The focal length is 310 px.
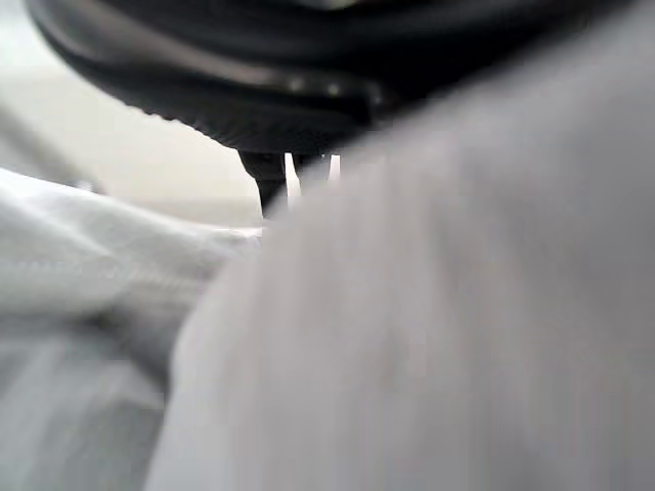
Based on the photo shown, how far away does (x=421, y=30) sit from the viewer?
0.04 m

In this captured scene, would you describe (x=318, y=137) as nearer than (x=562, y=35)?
No

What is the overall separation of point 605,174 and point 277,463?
2.68 inches

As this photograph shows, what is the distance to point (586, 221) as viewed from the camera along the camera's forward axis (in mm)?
45

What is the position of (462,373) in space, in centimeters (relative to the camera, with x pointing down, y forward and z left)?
(1.8, 4.7, -1.8)

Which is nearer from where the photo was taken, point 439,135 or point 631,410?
point 631,410

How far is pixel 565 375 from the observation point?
1.39 inches

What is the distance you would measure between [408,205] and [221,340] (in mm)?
42

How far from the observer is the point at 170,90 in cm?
5.1

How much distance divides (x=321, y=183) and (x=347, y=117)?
0.044ft

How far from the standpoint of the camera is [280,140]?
2.59 inches

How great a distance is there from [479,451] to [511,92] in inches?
2.12

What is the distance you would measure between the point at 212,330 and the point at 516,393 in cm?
5.2

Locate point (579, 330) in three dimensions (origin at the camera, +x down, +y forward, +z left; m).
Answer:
(0.009, 0.038, -0.029)

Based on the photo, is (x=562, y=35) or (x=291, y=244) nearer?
(x=562, y=35)

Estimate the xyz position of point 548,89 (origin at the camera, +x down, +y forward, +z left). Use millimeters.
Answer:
(-27, 50, -33)

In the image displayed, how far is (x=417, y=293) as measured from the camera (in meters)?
0.05

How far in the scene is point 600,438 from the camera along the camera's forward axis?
31 mm

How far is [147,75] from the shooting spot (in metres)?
0.05

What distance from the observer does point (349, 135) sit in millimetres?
61
